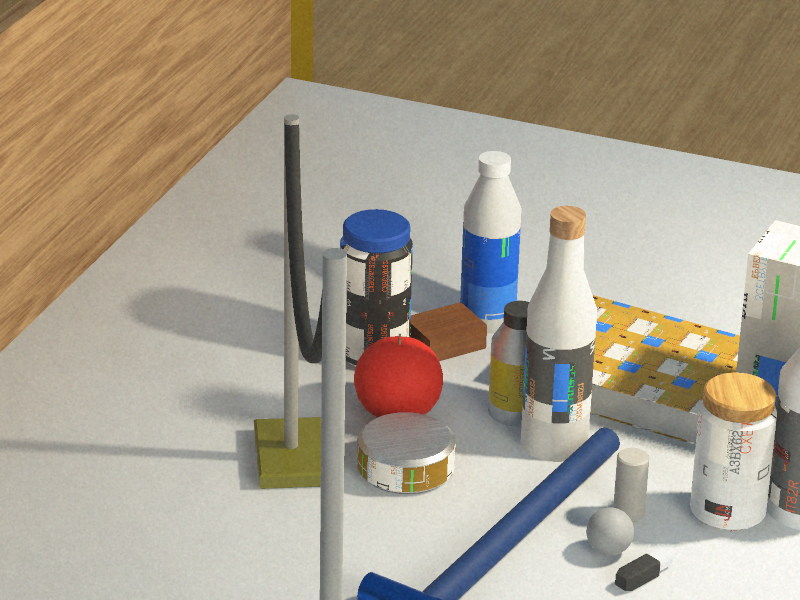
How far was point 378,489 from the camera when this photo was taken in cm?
226.3

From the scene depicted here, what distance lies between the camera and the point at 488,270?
8.087 feet

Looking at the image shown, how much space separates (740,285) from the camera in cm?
259.1

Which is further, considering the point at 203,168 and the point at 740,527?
the point at 203,168

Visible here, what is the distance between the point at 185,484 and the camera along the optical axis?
89.11 inches

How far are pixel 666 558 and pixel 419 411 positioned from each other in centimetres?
28.8

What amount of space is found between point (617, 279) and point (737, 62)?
92.38 inches

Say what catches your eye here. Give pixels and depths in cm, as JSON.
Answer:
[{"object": "jar", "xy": [376, 278], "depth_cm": 238.0}, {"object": "ball", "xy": [610, 531], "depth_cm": 216.1}]

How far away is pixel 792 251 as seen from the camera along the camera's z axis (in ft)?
7.327

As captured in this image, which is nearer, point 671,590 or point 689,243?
point 671,590

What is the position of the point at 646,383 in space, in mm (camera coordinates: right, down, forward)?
(222, 75, 2364)

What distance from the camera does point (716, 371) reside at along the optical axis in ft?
7.823

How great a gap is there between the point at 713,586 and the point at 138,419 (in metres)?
0.547

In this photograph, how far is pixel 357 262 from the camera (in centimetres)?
237.6

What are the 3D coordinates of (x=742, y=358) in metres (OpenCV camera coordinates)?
(0.298, 0.051, 2.279)

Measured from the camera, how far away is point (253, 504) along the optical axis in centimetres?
223.9

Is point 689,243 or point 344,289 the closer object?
point 344,289

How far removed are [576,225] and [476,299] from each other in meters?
0.292
